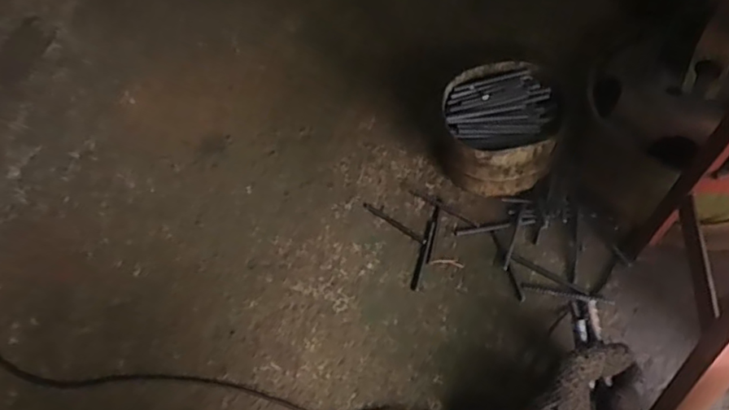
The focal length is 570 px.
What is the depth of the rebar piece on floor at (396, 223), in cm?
133.8
